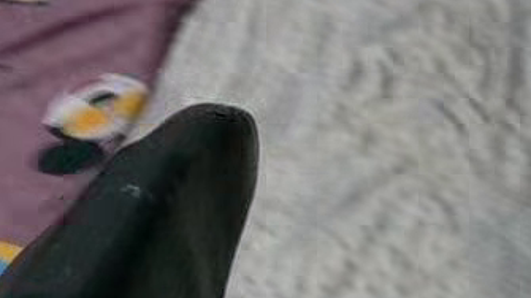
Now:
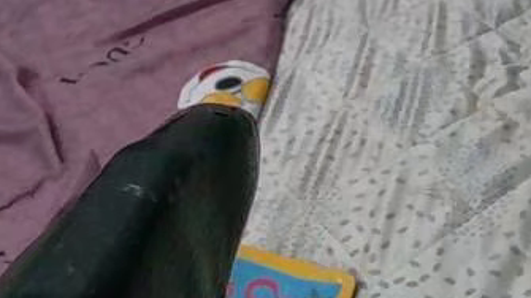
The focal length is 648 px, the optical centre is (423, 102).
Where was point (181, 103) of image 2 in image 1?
[48, 119]
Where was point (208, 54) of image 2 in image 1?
[87, 68]
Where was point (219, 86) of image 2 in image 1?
[92, 100]
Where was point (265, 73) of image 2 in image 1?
[141, 87]
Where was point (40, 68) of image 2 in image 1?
out of view
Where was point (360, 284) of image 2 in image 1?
hidden
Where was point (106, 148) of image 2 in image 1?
out of view
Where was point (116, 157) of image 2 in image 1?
on the gripper
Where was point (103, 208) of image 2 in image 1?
on the gripper
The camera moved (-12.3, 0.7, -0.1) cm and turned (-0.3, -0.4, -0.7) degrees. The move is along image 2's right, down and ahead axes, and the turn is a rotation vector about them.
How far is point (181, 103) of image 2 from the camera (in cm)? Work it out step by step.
In image 1: (48, 119)
Lens distortion: small
Corrected for the turn = (48, 119) rotated by (0.3, 0.4, 0.7) degrees = (54, 111)
Disparity in x = 54 - 181 = -127 px
Pixels from centre = 54 - 423 = -369 px
Depth = (focal length * move right - pixels from centre * move ahead) / disparity = (648 * (-12.3) - (-369) * (-0.1)) / (-127) = (-7970.4 - 36.9) / (-127) = -8007.3 / (-127) = 63.0 cm
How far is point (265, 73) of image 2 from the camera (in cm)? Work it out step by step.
In image 1: (141, 87)
Lens distortion: small
Corrected for the turn = (141, 87) rotated by (0.3, 0.4, 0.7) degrees = (147, 80)
Disparity in x = 147 - 265 = -118 px
Pixels from centre = 147 - 423 = -276 px
Depth = (focal length * move right - pixels from centre * move ahead) / disparity = (648 * (-12.3) - (-276) * (-0.1)) / (-118) = (-7970.4 - 27.6) / (-118) = -7998 / (-118) = 67.8 cm
